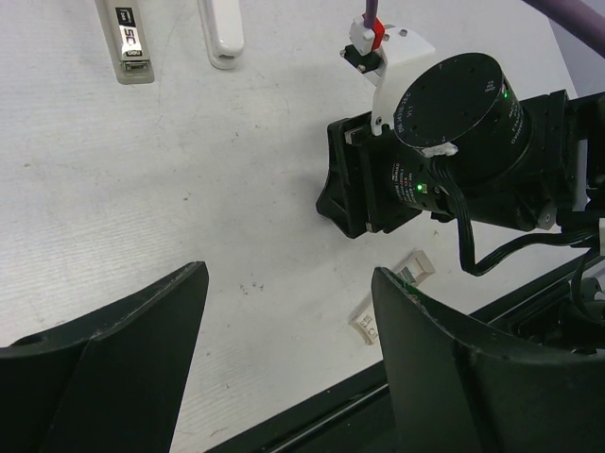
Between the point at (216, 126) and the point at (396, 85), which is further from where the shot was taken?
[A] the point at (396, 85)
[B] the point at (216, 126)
B
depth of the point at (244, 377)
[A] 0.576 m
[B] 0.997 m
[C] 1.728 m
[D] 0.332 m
D
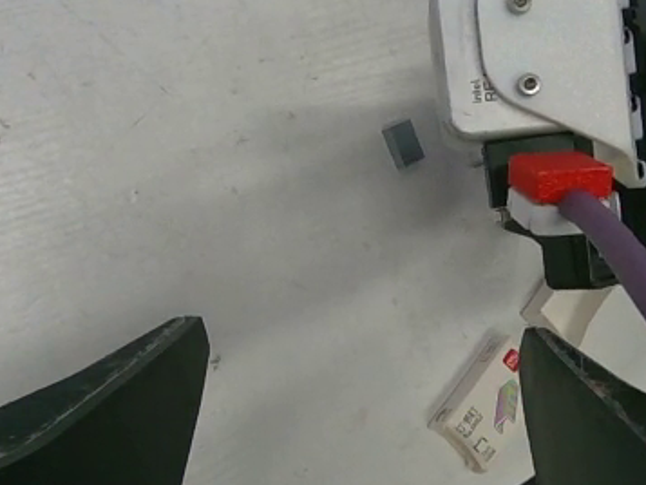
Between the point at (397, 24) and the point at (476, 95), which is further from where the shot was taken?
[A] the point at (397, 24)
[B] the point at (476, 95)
A
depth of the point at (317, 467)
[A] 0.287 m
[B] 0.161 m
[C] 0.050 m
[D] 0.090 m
A
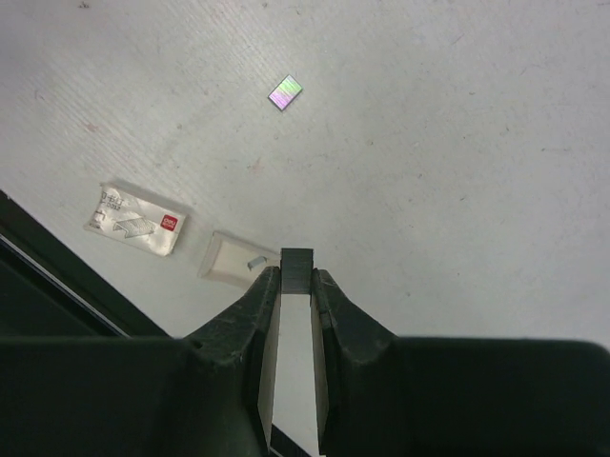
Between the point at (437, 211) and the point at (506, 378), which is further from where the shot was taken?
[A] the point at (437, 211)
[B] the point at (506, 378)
A
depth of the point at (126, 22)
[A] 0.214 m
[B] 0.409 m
A
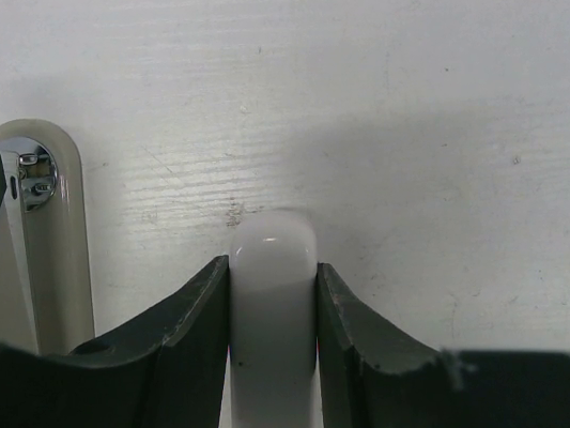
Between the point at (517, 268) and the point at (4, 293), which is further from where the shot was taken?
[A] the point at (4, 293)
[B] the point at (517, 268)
B
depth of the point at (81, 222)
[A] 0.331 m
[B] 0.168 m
B
